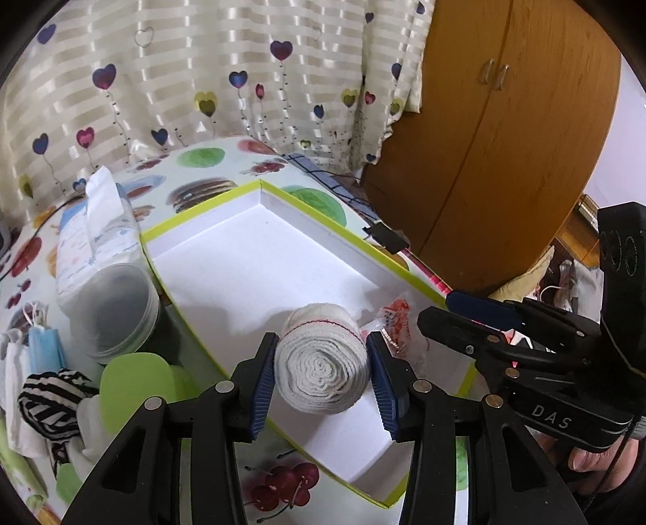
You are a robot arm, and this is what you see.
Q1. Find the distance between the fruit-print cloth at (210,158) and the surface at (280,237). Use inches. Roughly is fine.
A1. Straight line: 10 in.

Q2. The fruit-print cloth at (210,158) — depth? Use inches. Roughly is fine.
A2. About 14 in.

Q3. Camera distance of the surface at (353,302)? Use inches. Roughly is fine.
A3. Somewhere near 8 in.

